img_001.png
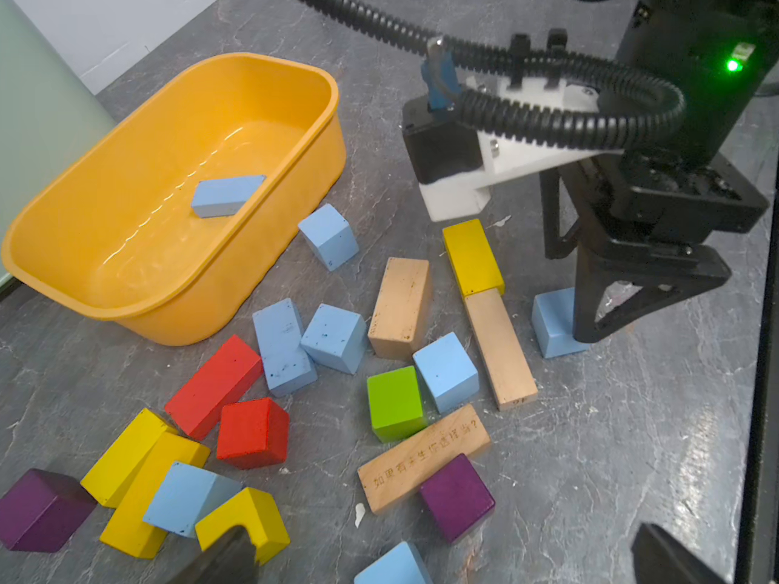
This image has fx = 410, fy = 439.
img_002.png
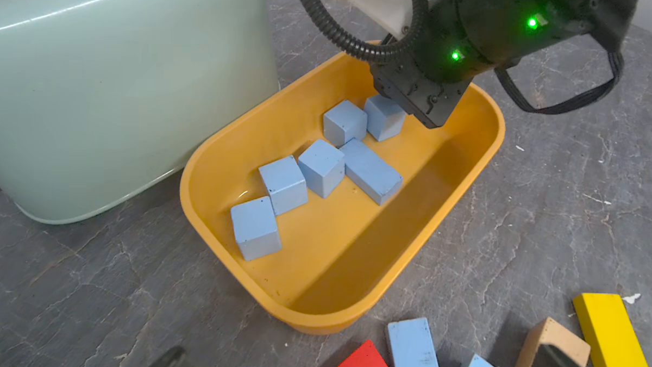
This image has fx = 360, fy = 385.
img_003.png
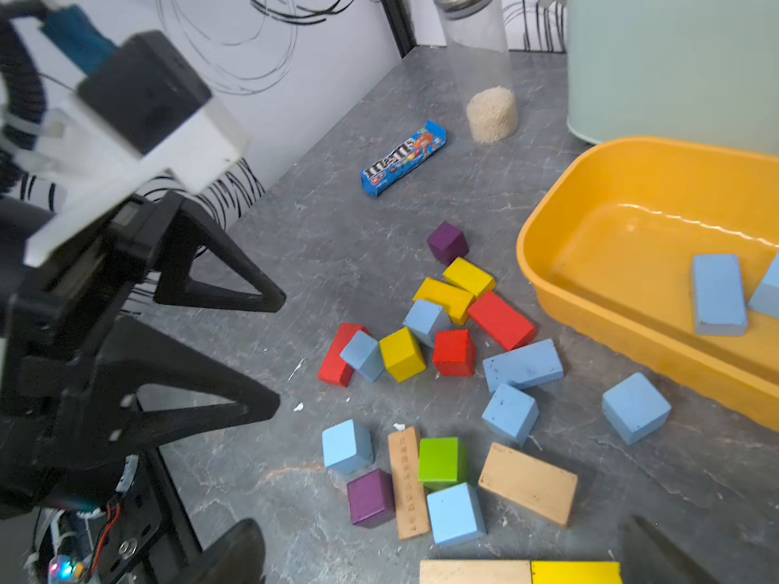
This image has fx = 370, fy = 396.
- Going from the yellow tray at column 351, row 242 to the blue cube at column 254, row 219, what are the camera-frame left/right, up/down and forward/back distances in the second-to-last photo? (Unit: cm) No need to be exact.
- 7 centimetres to the left; 2 centimetres up; 3 centimetres back
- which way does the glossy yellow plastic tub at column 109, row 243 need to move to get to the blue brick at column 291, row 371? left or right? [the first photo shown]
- right
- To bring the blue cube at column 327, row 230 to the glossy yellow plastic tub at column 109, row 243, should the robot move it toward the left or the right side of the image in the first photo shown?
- left
